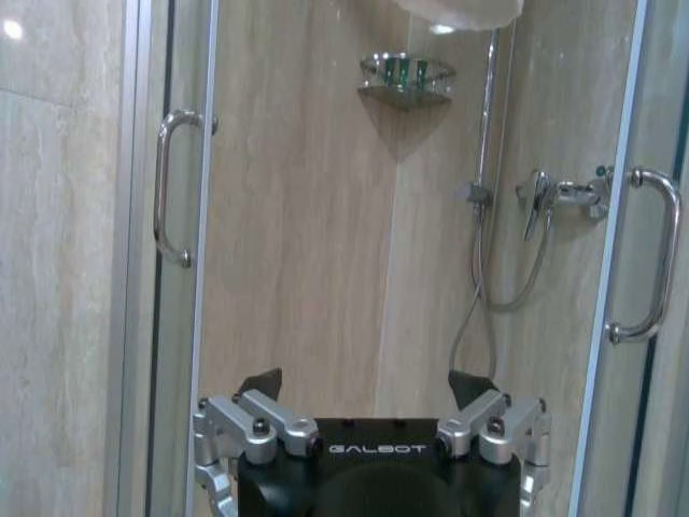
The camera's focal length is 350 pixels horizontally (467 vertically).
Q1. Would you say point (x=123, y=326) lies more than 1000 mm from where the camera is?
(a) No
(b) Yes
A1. (a) No

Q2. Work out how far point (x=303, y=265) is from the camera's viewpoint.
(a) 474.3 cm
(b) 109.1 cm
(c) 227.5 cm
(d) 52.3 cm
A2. (b) 109.1 cm

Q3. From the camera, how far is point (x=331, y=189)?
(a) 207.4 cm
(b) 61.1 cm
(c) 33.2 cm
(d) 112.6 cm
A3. (d) 112.6 cm

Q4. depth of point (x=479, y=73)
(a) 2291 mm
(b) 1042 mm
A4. (b) 1042 mm

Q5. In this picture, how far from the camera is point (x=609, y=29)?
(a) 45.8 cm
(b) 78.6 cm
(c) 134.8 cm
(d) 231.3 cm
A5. (b) 78.6 cm

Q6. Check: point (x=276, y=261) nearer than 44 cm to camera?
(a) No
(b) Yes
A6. (a) No

